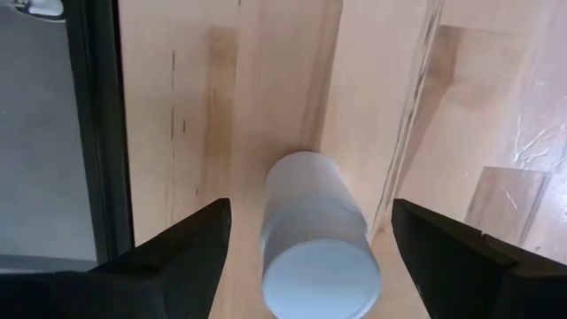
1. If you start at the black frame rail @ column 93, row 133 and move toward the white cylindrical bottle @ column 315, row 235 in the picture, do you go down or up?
down
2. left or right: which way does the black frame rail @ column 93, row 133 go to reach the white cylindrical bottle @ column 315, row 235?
right
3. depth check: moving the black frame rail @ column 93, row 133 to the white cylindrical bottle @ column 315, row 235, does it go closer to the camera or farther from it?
closer
